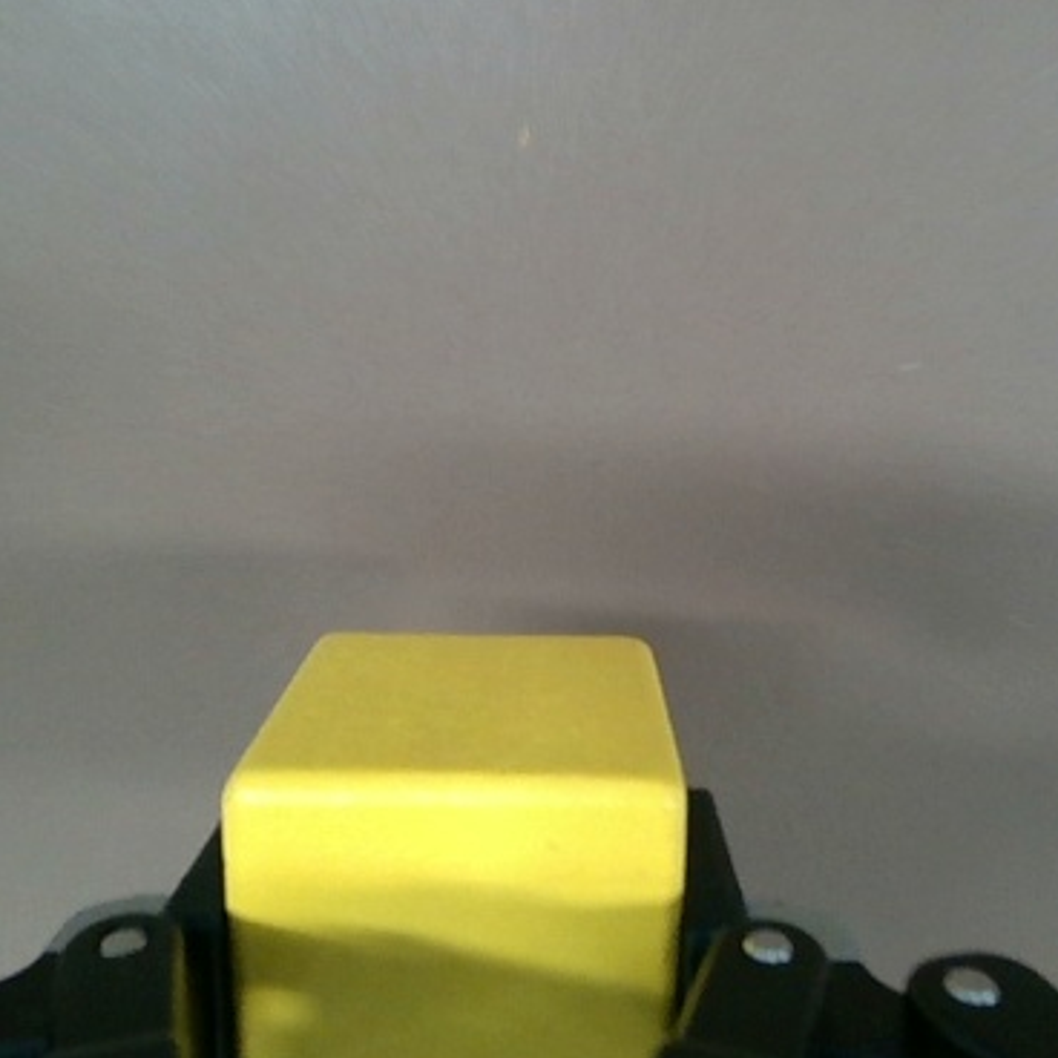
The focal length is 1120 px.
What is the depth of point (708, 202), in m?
0.22
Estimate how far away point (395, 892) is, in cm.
13.0
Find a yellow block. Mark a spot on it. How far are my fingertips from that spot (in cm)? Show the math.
Where the fingertips would meet: at (483, 849), depth ≈ 16.4 cm
Yellow block: at (455, 806), depth ≈ 12.8 cm
Forward = object depth − fingertip depth = 12.8 − 16.4 = -3.6 cm
Right of the fingertips ≈ -0.1 cm
Down from the fingertips ≈ -1.8 cm
Total distance = √(forward² + right² + down²) = √((-3.6)² + (-0.1)² + (-1.8)²) = 4.0 cm
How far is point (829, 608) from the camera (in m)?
0.23
